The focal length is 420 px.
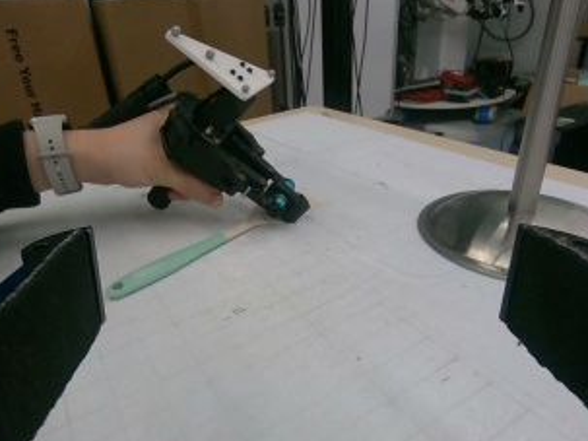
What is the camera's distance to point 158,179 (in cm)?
35.8

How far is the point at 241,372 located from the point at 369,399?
2.66 inches

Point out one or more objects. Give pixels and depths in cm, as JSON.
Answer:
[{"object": "spatula", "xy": [165, 263], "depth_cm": 32.8}]

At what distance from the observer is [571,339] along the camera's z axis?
0.082m

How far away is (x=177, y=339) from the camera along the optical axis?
0.250 meters

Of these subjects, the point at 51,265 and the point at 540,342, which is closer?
the point at 51,265

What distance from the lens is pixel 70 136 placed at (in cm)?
35.2

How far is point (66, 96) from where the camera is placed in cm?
158.8

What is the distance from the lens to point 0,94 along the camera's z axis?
1.540 m

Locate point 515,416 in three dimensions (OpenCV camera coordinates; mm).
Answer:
(98, 88, 196)

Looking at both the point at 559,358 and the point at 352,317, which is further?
the point at 352,317

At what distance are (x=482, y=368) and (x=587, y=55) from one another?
405.2cm

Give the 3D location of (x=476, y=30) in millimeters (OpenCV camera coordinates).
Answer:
(1341, -1409, 3258)

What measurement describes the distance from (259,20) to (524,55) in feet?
7.768

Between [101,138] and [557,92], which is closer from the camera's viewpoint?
[557,92]

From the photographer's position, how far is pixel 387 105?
2502 mm

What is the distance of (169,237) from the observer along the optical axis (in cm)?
36.8

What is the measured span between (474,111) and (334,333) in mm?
2980
